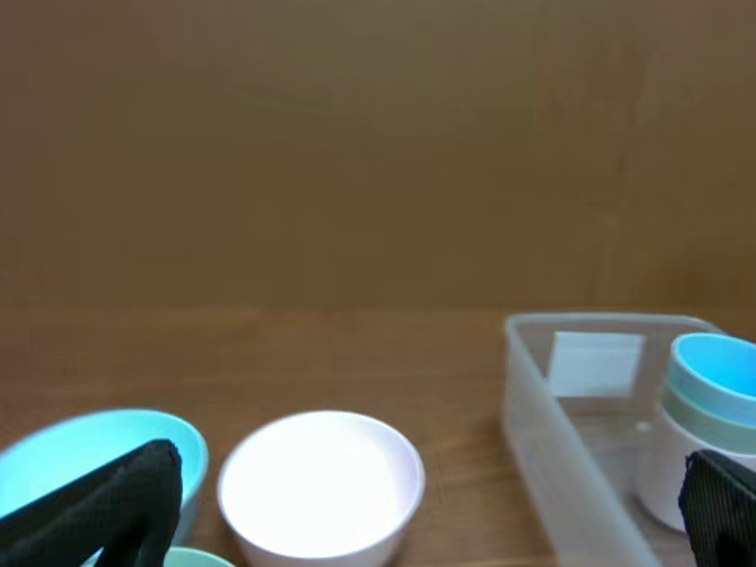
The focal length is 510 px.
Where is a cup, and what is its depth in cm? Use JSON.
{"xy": [673, 443], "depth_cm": 32.3}
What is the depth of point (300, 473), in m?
0.349
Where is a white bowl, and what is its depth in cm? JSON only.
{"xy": [323, 479], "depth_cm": 35.3}
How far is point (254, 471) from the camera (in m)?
0.322
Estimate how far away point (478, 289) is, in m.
0.653
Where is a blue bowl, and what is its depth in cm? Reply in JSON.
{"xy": [84, 441], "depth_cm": 33.1}
